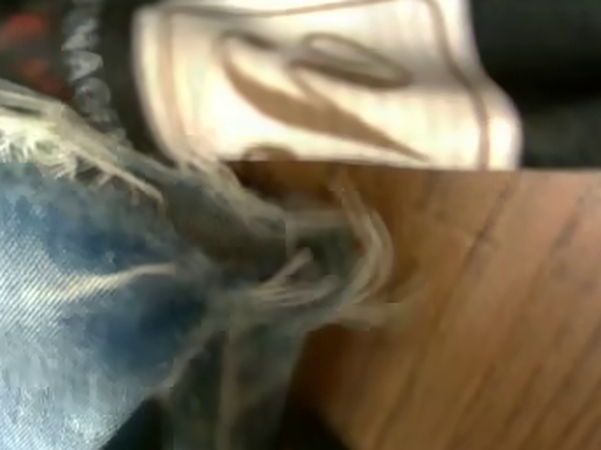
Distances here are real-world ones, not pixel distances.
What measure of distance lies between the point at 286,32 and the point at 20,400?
0.07 m

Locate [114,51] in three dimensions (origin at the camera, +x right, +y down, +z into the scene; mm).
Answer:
(-21, -19, 61)

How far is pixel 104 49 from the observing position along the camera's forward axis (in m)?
0.06

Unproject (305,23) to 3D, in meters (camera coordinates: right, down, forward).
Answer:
(0.000, -0.022, 0.062)

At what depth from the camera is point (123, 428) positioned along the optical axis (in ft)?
0.25

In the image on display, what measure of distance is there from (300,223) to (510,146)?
0.03 m

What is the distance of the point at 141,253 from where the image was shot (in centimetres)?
7.7

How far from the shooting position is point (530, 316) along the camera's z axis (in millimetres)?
82

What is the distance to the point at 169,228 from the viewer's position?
2.96 inches

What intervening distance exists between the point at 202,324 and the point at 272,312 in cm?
1.1

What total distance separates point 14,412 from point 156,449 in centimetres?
3.1

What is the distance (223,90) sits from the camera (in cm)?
5.9

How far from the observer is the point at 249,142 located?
6.0 centimetres

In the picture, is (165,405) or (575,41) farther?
(165,405)

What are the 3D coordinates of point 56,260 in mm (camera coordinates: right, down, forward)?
(-35, 5, 79)

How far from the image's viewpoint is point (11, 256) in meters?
0.08

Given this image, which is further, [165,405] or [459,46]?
[165,405]

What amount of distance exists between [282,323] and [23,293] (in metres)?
0.04

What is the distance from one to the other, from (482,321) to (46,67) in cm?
6.7

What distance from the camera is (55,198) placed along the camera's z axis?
0.244 feet
